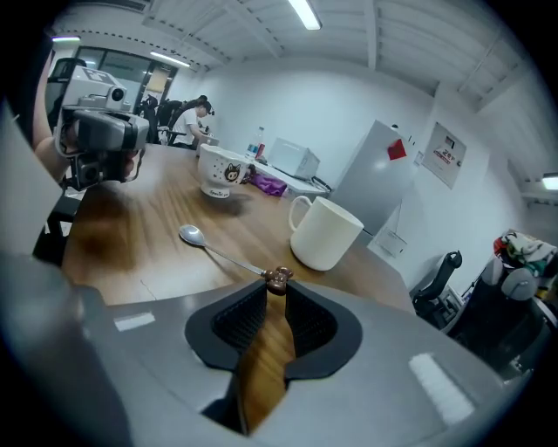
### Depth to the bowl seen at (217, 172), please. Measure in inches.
I'd say 8.2in.

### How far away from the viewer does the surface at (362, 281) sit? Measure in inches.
8.7in or so.

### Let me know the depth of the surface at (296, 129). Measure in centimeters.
I'd estimate 158.1cm.

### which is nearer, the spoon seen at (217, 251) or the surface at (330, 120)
It's the spoon seen at (217, 251).

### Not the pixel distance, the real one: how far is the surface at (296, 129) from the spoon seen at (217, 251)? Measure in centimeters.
My estimate is 194.3cm.

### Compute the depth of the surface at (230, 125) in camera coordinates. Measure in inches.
82.8in from the camera.

